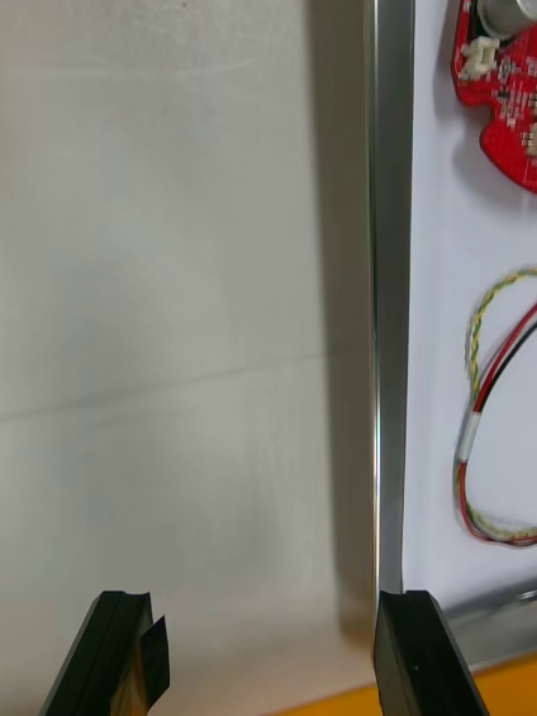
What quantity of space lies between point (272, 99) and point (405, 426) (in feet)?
0.420

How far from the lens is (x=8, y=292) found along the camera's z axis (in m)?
0.149

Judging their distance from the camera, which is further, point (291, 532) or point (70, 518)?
point (291, 532)

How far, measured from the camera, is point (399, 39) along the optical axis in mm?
137

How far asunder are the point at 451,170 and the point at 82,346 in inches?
5.24

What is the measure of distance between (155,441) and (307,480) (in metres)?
0.065

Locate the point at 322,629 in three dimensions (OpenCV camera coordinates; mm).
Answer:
(27, 136, 248)

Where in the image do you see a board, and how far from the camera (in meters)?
[527, 85], 0.145 meters

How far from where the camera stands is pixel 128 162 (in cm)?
14.2

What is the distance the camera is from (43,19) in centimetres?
12.4

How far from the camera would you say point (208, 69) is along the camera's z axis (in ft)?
0.450

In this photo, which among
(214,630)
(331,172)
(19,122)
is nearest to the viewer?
(19,122)

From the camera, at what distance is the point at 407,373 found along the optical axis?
0.185 meters

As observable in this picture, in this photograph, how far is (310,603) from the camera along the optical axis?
0.782ft

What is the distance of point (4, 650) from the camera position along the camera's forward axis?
0.207m

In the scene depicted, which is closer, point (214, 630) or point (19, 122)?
point (19, 122)

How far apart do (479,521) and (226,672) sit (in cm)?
14.5

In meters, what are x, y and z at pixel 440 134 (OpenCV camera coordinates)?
(0.054, -0.071, 0.159)
